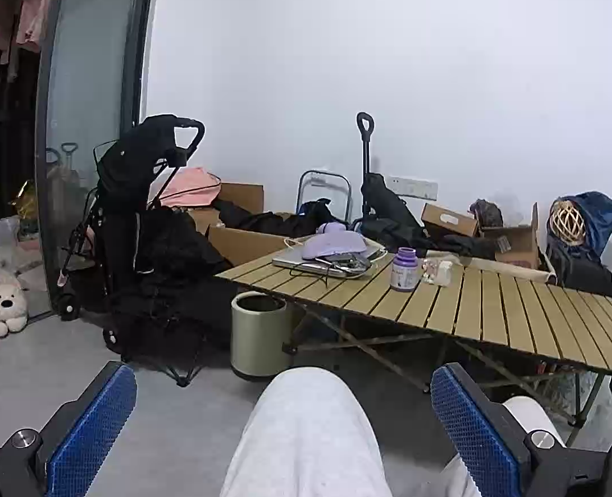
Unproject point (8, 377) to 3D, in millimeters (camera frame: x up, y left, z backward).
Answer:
(-497, 1157, -935)

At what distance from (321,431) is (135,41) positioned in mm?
2192

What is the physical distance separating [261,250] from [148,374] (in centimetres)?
64.4

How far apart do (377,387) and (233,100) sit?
1.749m

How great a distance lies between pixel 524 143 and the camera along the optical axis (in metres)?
1.349

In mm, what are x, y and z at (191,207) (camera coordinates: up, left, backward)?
(220, 601, -1771)

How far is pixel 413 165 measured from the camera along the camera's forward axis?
161.7cm

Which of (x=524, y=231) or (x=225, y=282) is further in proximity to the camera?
(x=524, y=231)

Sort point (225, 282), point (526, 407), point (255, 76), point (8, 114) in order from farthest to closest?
point (8, 114)
point (255, 76)
point (225, 282)
point (526, 407)

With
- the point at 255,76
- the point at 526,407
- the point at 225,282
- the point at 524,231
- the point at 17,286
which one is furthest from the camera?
the point at 255,76

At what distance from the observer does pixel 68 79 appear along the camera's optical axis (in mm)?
1371

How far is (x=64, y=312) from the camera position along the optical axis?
4.718ft

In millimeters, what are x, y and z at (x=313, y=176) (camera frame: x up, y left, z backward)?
(381, -45, -1844)

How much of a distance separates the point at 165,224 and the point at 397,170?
1.099 meters

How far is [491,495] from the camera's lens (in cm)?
6.4

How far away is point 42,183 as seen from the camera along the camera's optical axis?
1.368 m

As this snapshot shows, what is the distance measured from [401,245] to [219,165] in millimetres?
1313

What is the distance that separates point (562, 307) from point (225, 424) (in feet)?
3.404

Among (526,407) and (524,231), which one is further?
(524,231)

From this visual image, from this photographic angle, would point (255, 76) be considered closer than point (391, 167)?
No

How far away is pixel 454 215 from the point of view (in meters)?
1.238

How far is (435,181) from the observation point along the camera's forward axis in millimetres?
1582

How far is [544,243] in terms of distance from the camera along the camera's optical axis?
1.369 m
